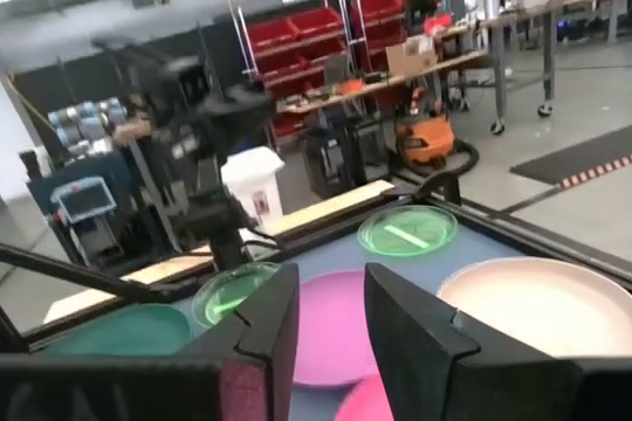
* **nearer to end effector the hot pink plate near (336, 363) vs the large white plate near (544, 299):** hot pink plate
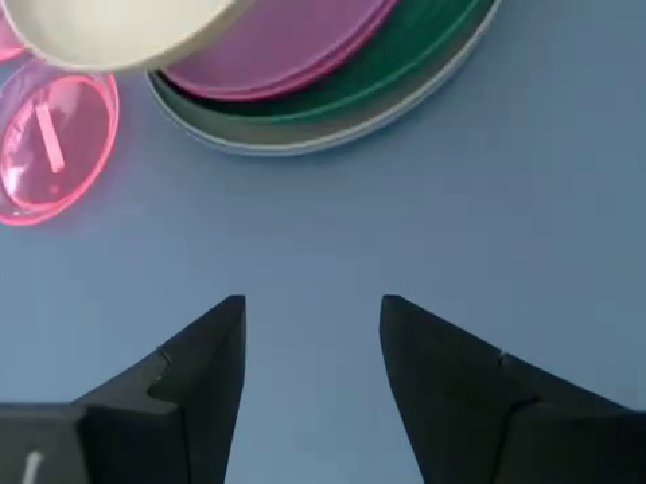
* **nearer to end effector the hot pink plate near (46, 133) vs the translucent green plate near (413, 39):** translucent green plate
